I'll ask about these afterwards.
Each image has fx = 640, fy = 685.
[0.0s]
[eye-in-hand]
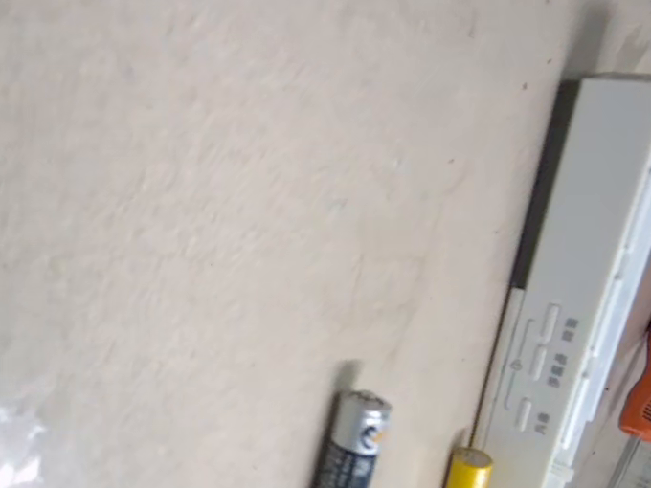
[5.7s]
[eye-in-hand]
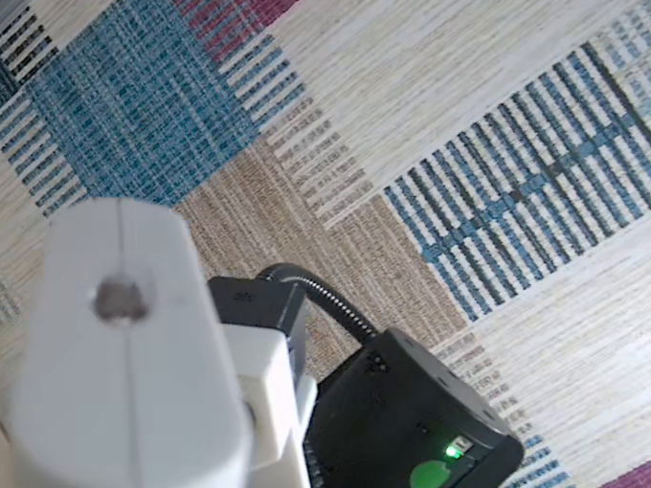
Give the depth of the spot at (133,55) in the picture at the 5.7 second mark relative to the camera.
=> 73.4 cm
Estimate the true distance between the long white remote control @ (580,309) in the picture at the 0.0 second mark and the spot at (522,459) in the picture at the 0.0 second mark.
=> 4.6 cm
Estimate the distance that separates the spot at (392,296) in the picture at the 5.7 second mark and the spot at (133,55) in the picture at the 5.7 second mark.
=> 37.9 cm
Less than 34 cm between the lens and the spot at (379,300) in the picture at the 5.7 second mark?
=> No
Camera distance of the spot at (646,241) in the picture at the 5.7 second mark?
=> 77.1 cm
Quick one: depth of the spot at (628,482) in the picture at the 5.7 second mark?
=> 77.3 cm
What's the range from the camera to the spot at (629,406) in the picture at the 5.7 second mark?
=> 77.2 cm
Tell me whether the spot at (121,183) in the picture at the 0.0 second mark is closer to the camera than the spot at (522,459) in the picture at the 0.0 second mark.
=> Yes
